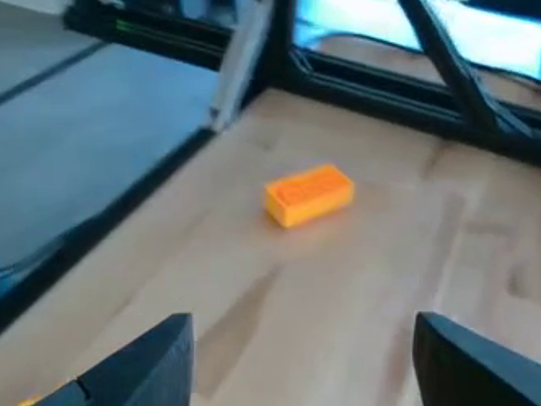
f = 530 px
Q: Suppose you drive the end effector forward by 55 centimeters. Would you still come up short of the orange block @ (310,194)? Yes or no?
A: No
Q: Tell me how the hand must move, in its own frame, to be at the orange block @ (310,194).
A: 2.6 centimeters to the right / 4.9 centimeters down / 29.1 centimeters forward
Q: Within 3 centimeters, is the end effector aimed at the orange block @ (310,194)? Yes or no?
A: No
